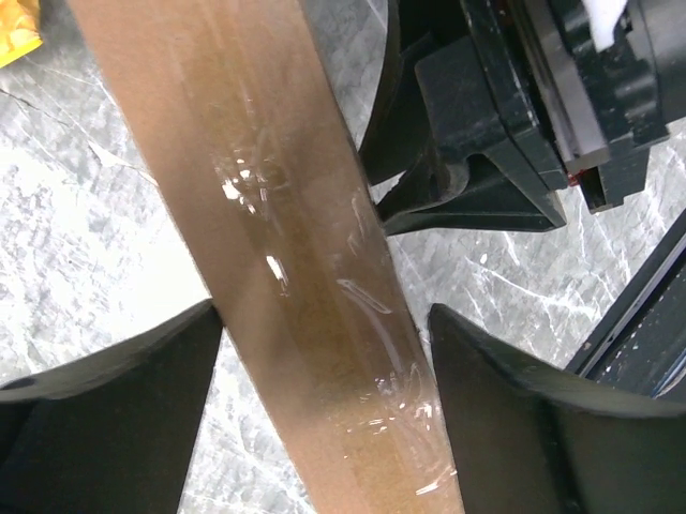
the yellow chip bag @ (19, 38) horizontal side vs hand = Left
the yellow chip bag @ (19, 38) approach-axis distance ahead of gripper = 6 in
